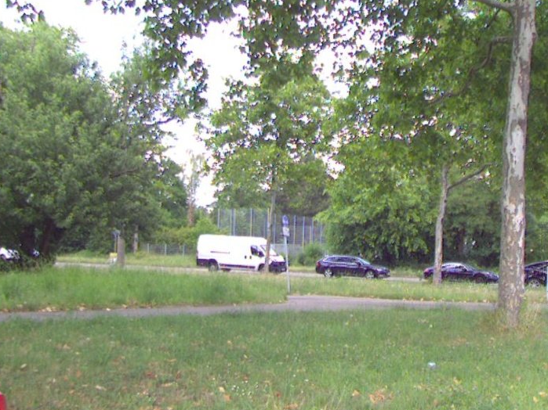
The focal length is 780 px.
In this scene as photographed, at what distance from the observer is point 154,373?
7831mm

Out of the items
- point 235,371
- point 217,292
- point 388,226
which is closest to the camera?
point 235,371

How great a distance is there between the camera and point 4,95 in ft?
79.7

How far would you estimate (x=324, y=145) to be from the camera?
120ft

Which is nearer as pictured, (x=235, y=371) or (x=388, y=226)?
(x=235, y=371)

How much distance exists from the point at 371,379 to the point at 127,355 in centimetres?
283

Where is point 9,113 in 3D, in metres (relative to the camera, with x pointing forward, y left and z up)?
(24.16, 8.19, 2.68)

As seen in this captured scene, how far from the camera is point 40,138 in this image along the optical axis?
24007 mm

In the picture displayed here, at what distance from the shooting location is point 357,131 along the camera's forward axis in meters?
35.7

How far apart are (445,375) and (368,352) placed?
2.61m

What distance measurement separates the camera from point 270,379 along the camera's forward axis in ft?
24.7

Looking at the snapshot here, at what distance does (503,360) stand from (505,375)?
0.92m

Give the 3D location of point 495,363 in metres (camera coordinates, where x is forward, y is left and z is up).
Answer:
(8.70, -2.49, -1.72)

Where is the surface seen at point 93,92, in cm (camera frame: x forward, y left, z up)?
(2813, 647, 385)

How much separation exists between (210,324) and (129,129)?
607 inches

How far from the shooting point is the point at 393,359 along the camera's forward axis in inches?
341

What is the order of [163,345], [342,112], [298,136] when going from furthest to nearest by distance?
[298,136] → [342,112] → [163,345]

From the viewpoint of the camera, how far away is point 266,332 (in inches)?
459

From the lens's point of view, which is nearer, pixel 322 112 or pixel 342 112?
pixel 342 112

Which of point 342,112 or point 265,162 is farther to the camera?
point 265,162

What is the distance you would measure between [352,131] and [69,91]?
45.7 ft

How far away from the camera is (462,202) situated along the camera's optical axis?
60.8 metres

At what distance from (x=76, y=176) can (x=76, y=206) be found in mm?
945
